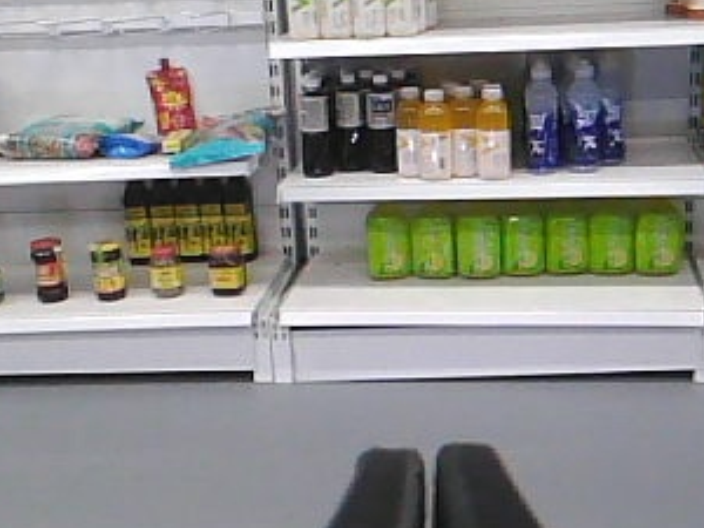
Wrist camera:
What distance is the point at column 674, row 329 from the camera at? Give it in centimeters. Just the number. 227
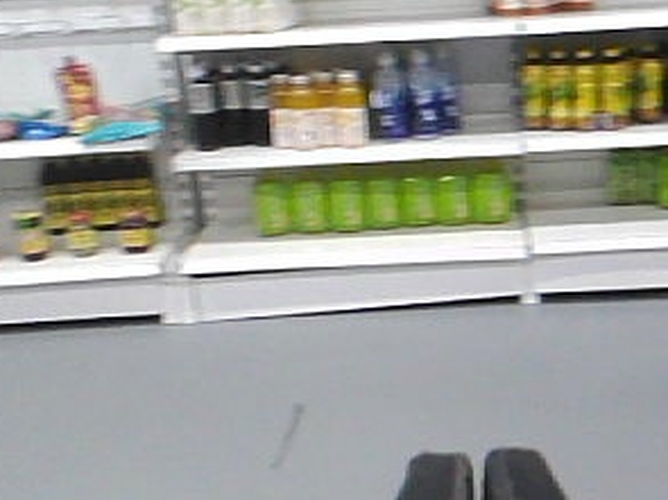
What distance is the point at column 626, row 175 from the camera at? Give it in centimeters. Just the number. 298
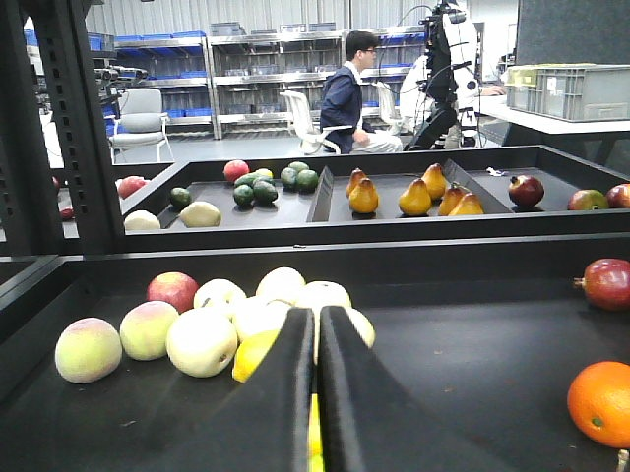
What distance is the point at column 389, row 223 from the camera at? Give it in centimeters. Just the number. 92
